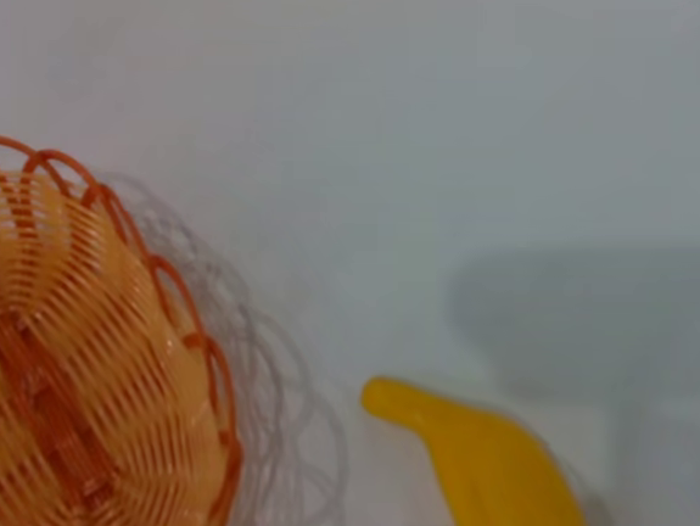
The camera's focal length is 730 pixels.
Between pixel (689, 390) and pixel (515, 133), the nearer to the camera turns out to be pixel (689, 390).
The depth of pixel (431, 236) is 27 cm.
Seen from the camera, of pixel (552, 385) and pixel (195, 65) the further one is pixel (195, 65).
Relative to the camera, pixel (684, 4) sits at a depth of 29 cm.
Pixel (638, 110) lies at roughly 27 cm from the camera.
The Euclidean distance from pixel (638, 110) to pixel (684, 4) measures 5 cm.
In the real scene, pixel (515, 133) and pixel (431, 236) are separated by 5 cm, point to point.
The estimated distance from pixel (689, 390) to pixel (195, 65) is 23 cm.
